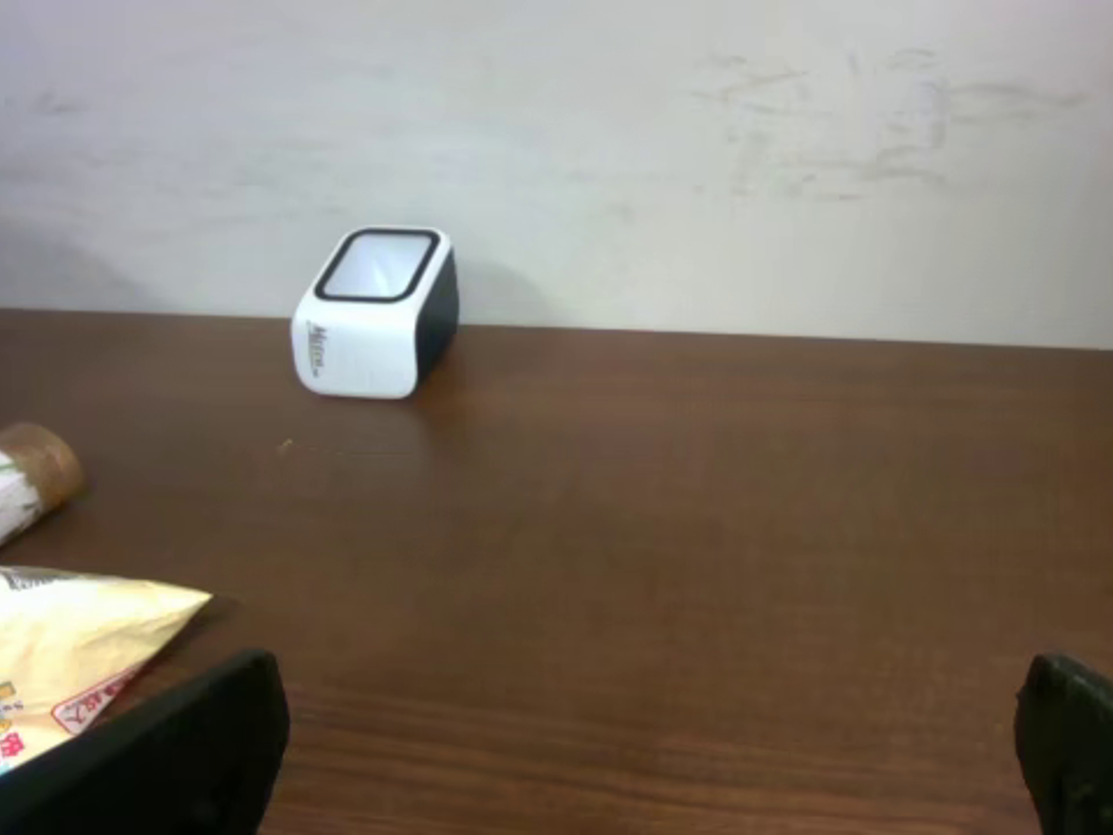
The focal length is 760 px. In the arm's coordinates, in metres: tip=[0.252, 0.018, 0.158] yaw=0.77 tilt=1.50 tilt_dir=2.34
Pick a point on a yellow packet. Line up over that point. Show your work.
Yellow packet: pixel (33, 639)
Going straight down, the gripper lands: below the image
Gap right in the image ≈ -0.216 m
Gap up in the image ≈ 0.122 m
Image right, in the arm's axes = (cos(yaw), sin(yaw)) = (cos(0.77), sin(0.77)) = (0.718, 0.696)
Image up, in the arm's axes = (-sin(yaw), cos(yaw)) = (-0.696, 0.718)
Move = gap right × image right + gap up × image up = -0.216 × (0.718, 0.696) + 0.122 × (-0.696, 0.718) = (-0.240, -0.063) m
New position = tip + move = (0.252, 0.018) + (-0.240, -0.063) = (0.012, -0.045) m
Distance to move = √((-0.240)² + (-0.063)²) = 0.248 m
Lined up to begin with (within 0.02 m)? 0.248 ≥ 0.02, so no
